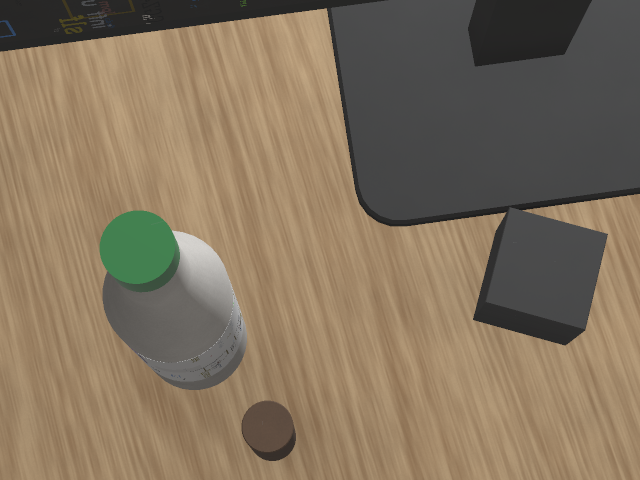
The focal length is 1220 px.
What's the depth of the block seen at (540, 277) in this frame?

659 millimeters

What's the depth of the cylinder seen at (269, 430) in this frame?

625 millimeters

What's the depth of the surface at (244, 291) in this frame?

714 millimeters

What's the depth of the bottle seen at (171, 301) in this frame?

525 millimeters

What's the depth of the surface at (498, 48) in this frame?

712 millimeters

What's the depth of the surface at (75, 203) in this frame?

726 millimeters

